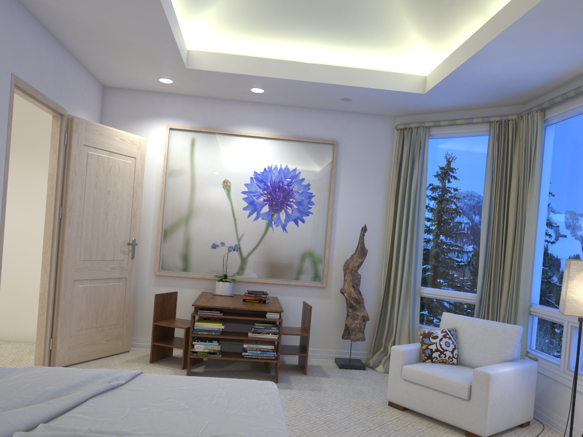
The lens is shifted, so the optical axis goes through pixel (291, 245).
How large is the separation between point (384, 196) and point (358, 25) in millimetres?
1711

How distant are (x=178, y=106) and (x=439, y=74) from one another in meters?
2.46

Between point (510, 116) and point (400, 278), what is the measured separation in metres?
1.74

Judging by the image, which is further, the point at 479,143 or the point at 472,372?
the point at 479,143

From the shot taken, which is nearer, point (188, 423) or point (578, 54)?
point (188, 423)

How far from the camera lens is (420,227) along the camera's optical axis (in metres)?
4.84

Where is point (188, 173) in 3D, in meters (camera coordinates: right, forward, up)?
(-1.01, 4.92, 0.70)

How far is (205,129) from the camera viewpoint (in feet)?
16.1

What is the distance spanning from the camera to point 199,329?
408 centimetres

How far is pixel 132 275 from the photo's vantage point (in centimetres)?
471

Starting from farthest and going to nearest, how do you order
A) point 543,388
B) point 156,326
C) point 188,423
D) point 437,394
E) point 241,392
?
point 156,326 > point 543,388 > point 437,394 > point 241,392 > point 188,423

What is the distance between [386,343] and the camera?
4972 millimetres

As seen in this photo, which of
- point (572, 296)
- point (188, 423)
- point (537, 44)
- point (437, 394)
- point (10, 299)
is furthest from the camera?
point (10, 299)

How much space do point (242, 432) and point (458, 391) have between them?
2.14m

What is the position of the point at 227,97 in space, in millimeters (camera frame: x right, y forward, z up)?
(-619, 4874, 1431)

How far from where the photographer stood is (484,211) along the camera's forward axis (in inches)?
175

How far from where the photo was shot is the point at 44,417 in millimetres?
1677

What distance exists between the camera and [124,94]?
4.86 metres

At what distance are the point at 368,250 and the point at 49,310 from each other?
294 centimetres

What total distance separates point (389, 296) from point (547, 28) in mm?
2766

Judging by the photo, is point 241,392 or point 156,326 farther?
point 156,326

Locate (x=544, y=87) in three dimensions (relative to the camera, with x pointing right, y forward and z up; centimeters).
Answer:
(194, 387, 121)

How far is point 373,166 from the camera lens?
5.08m
